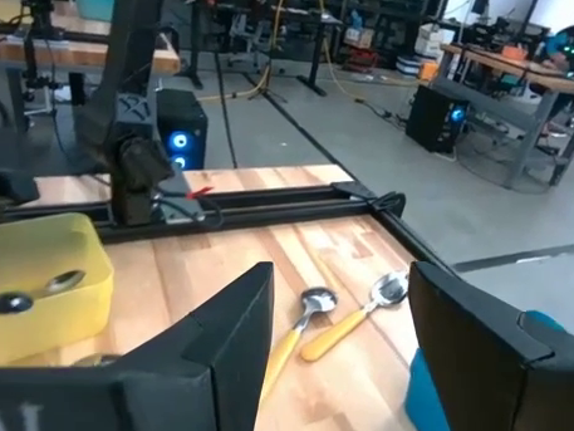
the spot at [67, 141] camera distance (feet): 8
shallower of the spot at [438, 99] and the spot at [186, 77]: spot at [438, 99]
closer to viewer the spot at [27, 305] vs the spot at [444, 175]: spot at [27, 305]
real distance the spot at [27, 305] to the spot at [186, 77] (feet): 13
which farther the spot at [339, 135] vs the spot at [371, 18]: spot at [371, 18]
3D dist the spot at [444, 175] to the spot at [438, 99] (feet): 2
